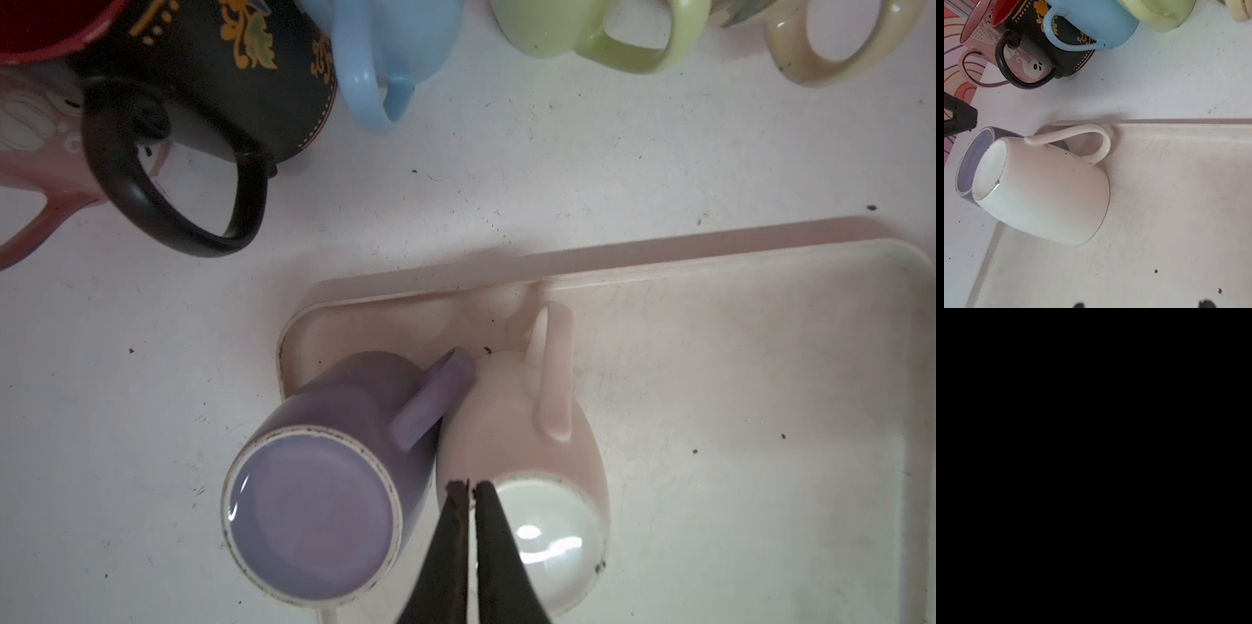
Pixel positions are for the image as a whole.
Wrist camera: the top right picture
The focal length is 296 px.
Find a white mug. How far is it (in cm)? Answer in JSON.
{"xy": [1046, 192], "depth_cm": 24.5}
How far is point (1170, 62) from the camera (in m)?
0.311
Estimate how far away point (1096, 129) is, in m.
0.286
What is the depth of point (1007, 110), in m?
0.539
